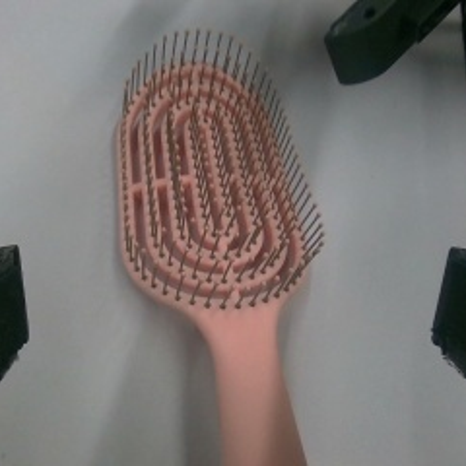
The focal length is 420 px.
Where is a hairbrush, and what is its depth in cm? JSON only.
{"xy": [222, 228], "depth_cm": 15.6}
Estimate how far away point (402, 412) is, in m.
0.142
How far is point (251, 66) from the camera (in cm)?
22.4
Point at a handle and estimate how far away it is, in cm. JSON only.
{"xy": [259, 430], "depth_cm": 11.3}
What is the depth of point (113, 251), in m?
0.163
